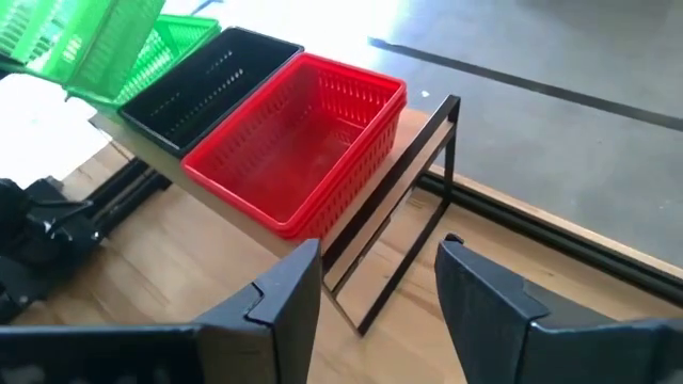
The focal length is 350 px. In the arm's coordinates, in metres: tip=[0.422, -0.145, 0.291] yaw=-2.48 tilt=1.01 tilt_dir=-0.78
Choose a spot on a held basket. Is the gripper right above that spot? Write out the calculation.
Held basket: at (81, 43)
Spot straight below the gripper: below the picture
Offset right in the picture ≈ -0.293 m
Offset up in the picture ≈ 0.272 m
Picture right, in the arm's axes = (cos(yaw), sin(yaw)) = (cos(-2.48), sin(-2.48)) = (-0.789, -0.614)
Picture up, in the arm's axes = (-sin(yaw), cos(yaw)) = (0.614, -0.789)
Move = offset right × picture right + offset up × picture up = -0.293 × (-0.789, -0.614) + 0.272 × (0.614, -0.789) = (0.398, -0.035) m
New position = tip + move = (0.422, -0.145) + (0.398, -0.035) = (0.820, -0.180) m
Distance to move = √(0.398² + (-0.035)²) = 0.400 m
Lined up (within 0.02 m)? 0.400 ≥ 0.02, so no
